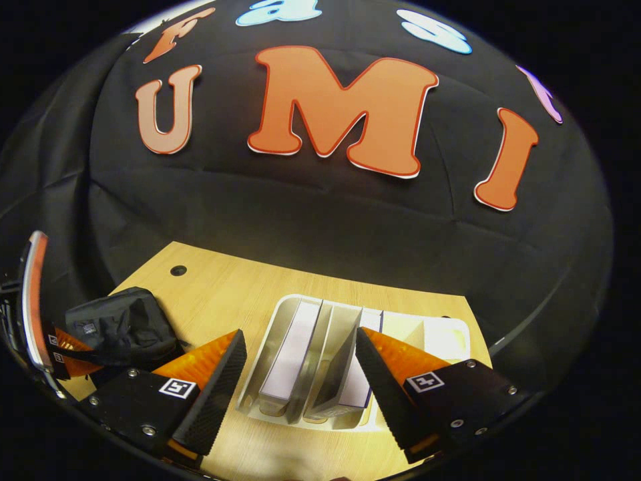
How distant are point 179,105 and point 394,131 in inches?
19.70

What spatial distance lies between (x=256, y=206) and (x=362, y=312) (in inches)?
15.52

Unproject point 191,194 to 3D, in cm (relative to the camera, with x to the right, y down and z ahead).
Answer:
(-36.2, -15.3, 51.9)

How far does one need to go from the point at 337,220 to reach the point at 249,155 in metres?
0.265

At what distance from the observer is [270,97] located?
0.326 meters

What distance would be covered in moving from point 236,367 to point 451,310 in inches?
26.04

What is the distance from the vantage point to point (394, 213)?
18.04 inches

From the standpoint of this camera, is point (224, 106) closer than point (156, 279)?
Yes

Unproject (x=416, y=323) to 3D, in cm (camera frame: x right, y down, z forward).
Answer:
(16.8, 15.5, 31.1)

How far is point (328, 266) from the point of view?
61.6cm

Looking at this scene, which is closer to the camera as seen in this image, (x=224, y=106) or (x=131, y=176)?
(x=224, y=106)

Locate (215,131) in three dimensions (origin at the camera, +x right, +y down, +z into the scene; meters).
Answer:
(-0.231, -0.290, 0.389)

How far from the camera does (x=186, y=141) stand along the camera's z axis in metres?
0.411

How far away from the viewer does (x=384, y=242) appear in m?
0.520

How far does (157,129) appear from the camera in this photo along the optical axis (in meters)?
0.388

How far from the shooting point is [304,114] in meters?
0.345

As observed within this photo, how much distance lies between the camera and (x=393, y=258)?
0.552 meters

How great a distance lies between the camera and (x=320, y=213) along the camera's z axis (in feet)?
1.630

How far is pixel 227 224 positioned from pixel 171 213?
0.225m

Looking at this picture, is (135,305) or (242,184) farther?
(242,184)

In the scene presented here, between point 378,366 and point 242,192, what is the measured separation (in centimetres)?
50.4
